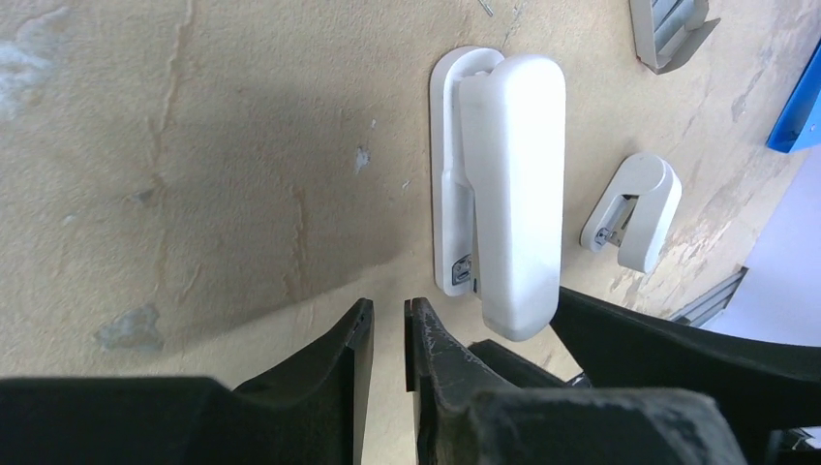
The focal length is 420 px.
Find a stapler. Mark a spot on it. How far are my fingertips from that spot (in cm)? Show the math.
Where the fingertips would meet: at (394, 307), depth ≈ 14.8 cm
Stapler: at (631, 218), depth ≈ 24.3 cm
Forward = object depth - fingertip depth = 24.3 - 14.8 = 9.5 cm
Right of the fingertips ≈ 13.4 cm
Down from the fingertips ≈ -3.6 cm
Total distance = √(forward² + right² + down²) = √(9.5² + 13.4² + (-3.6)²) = 16.8 cm
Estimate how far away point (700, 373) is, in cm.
14.6
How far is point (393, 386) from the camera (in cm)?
21.1
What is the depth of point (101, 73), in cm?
8.9
